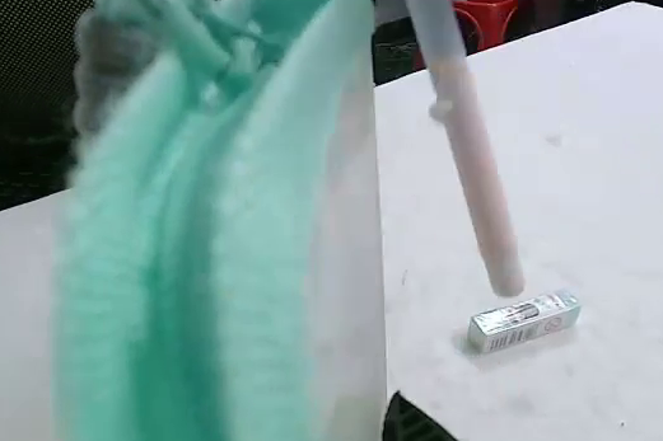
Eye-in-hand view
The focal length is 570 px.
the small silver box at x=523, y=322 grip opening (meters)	0.02
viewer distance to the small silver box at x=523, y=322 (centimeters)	31
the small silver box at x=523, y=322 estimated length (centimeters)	6
